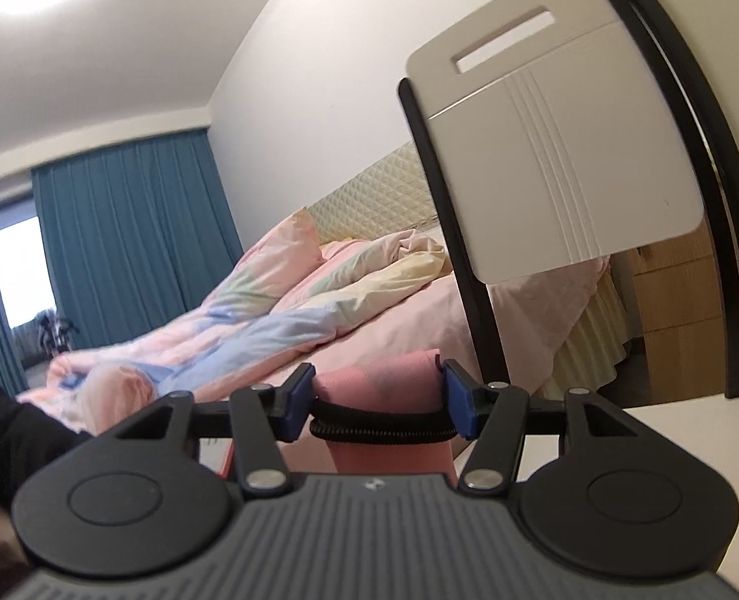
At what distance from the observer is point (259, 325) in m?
0.490

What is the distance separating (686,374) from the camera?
62.3 centimetres

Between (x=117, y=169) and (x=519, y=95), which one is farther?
(x=117, y=169)

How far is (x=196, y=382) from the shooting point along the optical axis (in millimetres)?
390

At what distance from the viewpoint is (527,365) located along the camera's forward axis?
1.764 feet

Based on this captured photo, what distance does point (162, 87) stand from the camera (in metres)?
2.311

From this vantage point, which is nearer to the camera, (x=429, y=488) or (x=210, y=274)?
(x=429, y=488)

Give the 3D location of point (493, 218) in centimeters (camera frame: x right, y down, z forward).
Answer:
(14.6, -9.5, 41.5)

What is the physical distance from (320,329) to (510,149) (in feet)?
1.058

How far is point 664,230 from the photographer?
27.5cm

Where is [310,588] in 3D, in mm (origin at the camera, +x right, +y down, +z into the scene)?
(-8, 36, 36)

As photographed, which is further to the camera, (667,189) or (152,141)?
(152,141)

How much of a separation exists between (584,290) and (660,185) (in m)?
0.541

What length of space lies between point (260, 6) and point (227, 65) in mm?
674

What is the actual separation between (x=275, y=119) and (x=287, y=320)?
2108 millimetres

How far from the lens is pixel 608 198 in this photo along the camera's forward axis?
0.310m

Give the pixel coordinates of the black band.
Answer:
(380, 426)

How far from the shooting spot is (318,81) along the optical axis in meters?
1.770
